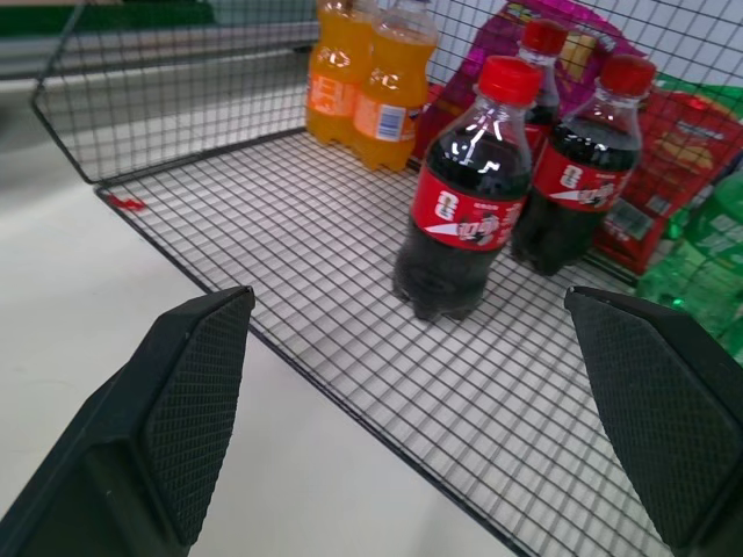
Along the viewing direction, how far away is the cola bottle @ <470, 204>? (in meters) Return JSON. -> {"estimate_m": 0.239}
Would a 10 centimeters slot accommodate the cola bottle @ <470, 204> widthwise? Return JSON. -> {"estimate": true}
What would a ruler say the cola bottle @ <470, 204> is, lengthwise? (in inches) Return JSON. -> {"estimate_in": 6.1}
